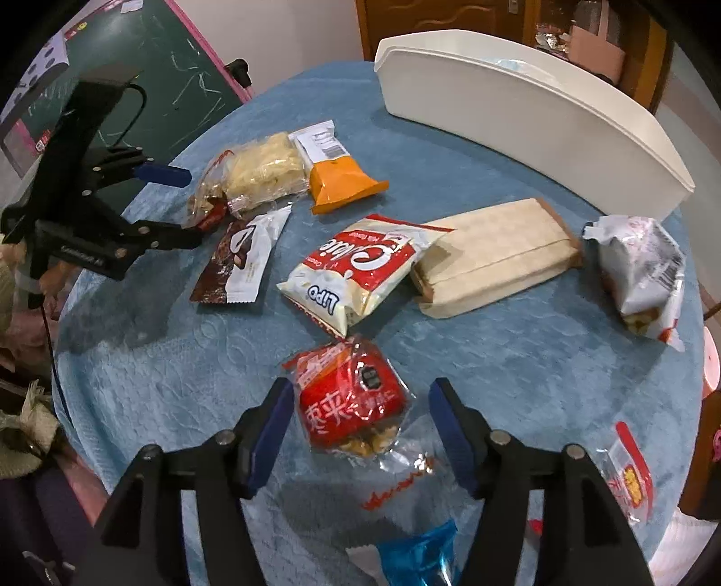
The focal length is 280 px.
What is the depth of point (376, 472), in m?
0.112
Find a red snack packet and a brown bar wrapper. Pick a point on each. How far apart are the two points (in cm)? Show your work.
Red snack packet: at (352, 401), depth ~ 10.0 cm
Brown bar wrapper: at (244, 257), depth ~ 15.5 cm
Gap in the image plane ~ 9.5 cm
Depth gap = 15.5 - 10.0 = 5.5 cm
Total distance = sqrt(gap in the image plane**2 + depth gap**2) = sqrt(9.5**2 + 5.5**2) = 11.0 cm
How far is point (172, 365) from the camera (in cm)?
14.7
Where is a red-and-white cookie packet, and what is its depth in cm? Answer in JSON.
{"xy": [356, 275], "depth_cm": 11.7}
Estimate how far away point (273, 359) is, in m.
0.141
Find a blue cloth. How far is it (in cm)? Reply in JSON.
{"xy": [518, 361], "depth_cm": 12.5}
